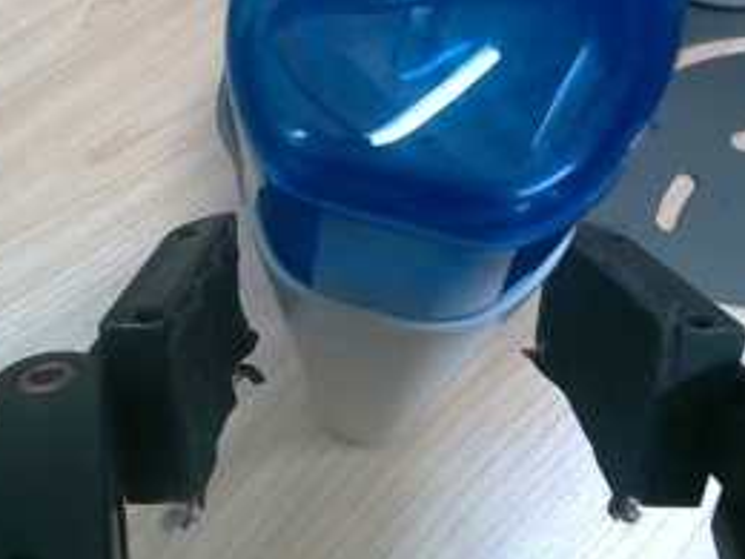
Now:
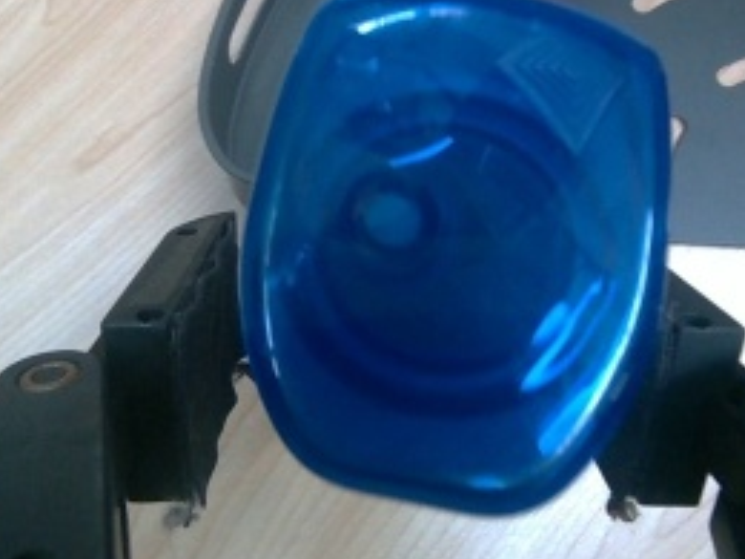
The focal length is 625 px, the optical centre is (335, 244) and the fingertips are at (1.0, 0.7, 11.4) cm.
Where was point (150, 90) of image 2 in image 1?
[174, 95]
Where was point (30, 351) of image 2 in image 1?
[11, 330]
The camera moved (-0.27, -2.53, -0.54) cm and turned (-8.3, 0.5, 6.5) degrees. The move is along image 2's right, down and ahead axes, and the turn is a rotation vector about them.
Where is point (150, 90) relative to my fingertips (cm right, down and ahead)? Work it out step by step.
Same point in image 1: (174, 95)
Lens distortion: small
Corrected for the turn = (174, 95) rotated by (8.3, -0.5, -6.5) degrees = (139, 16)
Disparity in y = 16 - 90 = -74 px
Pixels from centre = 16 - 244 = -228 px
Depth = (focal length * move down - pixels from centre * move ahead) / disparity = (625 * (-2.53) - (-228) * (-0.54)) / (-74) = (-1581.25 - 123.12) / (-74) = -1704.37 / (-74) = 23.0 cm
Right of the camera = (x - centre x) * depth / focal length = (150 - 335) * 23.0 / 625 = -6.8 cm
Down from the camera = (y - centre y) * depth / focal length = (90 - 244) * 23.0 / 625 = -5.7 cm
From the fingertips = (right, down, depth) - fingertips = (-6.8, -5.7, 23.0) - (1.0, 0.7, 11.4) = (-7.8, -6.4, 11.6) cm
Between the fingers? no
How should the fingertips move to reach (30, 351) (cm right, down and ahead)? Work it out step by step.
Same point in image 1: (11, 330)
Lens distortion: small
Corrected for the turn = (11, 330) rotated by (8.3, -0.5, -6.5) degrees = (15, 275)
Disparity in y = 275 - 351 = -76 px
Pixels from centre = 275 - 244 = 31 px
Depth = (focal length * move down - pixels from centre * move ahead) / disparity = (625 * (-2.53) - 31 * (-0.54)) / (-76) = (-1581.25 - (-16.74)) / (-76) = -1564.51 / (-76) = 20.6 cm
Right of the camera = (x - centre x) * depth / focal length = (30 - 335) * 20.6 / 625 = -10.1 cm
Down from the camera = (y - centre y) * depth / focal length = (351 - 244) * 20.6 / 625 = 3.5 cm
From the fingertips = (right, down, depth) - fingertips = (-10.1, 3.5, 20.6) - (1.0, 0.7, 11.4) = (-11.1, 2.8, 9.2) cm
Between the fingers? no
